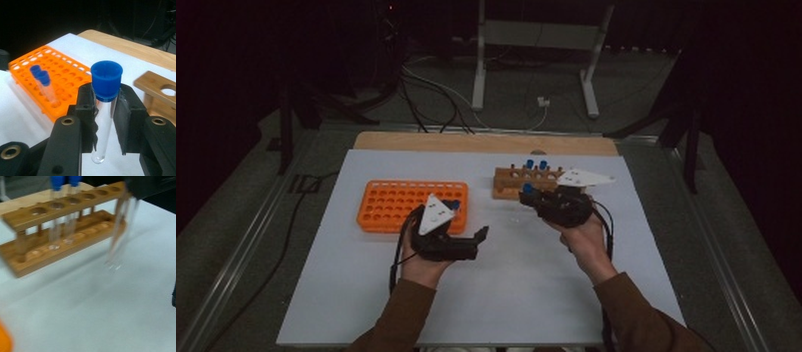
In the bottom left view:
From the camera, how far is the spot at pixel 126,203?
The spot at pixel 126,203 sits about 17.3 centimetres away.
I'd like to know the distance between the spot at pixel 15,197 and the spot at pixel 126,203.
It's about 189.4 centimetres.
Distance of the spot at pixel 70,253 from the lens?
The spot at pixel 70,253 sits about 34.6 centimetres away.
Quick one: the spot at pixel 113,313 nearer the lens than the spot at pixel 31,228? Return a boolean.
True
